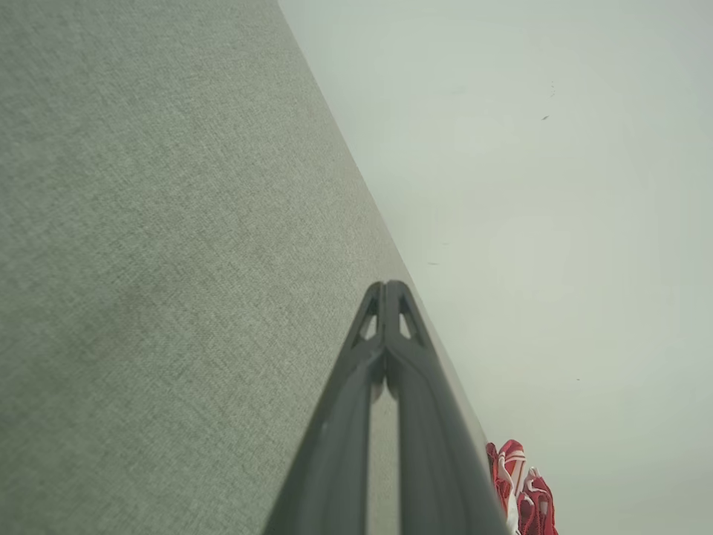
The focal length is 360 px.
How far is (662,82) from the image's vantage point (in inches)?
18.70

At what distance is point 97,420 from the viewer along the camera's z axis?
0.13 meters

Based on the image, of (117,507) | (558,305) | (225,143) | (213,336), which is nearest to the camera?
(117,507)

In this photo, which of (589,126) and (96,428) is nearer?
(96,428)

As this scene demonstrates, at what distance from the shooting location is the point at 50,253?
0.14 metres

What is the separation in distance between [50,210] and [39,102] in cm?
4.6

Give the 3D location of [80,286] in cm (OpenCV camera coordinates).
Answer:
(-10.5, 0.7, 14.1)

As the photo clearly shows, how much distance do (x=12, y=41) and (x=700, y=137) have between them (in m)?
0.75

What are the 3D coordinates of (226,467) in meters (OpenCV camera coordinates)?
(-0.061, 0.095, 0.169)

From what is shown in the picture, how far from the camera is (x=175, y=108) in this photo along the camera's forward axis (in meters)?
0.21

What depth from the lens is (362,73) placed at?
536mm

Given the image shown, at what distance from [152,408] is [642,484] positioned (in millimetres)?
1206

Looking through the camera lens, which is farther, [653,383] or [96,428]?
[653,383]

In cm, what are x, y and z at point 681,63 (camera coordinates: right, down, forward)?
(45.0, -28.5, 45.9)

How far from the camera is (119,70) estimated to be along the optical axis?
187 mm

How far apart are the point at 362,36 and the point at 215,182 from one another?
41.5 cm

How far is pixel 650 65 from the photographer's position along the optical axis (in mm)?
470

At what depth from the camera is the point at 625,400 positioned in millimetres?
756

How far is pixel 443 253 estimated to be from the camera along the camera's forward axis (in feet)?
2.14

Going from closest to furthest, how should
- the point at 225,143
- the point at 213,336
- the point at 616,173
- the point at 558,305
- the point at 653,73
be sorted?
the point at 213,336
the point at 225,143
the point at 653,73
the point at 616,173
the point at 558,305

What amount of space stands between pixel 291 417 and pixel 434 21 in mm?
532

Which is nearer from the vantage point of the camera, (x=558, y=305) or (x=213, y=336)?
(x=213, y=336)

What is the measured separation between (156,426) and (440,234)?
21.80 inches
